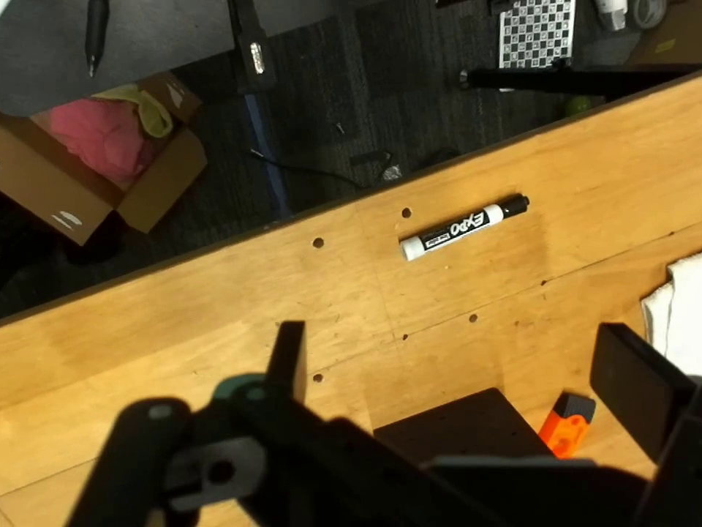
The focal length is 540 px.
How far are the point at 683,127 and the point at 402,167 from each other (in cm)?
96.4

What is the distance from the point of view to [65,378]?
44.7 centimetres

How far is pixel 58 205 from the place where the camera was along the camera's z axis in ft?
3.421

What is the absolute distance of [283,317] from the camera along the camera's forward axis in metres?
0.473

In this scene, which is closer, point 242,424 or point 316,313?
point 242,424

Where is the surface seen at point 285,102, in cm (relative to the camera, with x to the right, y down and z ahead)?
(-15.9, -39.3, 130.9)

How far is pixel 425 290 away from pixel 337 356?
4.01 inches

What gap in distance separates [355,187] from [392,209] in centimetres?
97.8

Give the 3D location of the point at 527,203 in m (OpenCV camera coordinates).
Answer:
(0.157, -0.053, 0.478)

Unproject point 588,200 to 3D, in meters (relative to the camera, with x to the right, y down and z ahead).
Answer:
(0.222, -0.059, 0.503)

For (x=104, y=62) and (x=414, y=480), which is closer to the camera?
(x=414, y=480)

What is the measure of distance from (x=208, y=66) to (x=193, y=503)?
50.15 inches

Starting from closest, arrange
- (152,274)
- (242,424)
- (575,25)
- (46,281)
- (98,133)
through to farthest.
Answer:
(242,424)
(152,274)
(98,133)
(46,281)
(575,25)

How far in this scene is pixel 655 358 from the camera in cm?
13.3

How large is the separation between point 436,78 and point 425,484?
1.411m

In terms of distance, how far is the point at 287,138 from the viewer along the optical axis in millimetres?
1341

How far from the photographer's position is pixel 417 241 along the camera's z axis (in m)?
0.463

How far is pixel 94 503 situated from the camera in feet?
0.271

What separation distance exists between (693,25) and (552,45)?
0.334m

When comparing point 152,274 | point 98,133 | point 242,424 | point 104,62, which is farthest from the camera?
point 98,133

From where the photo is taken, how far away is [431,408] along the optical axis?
546mm

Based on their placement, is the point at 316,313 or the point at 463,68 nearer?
the point at 316,313

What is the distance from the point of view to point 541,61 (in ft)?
4.706
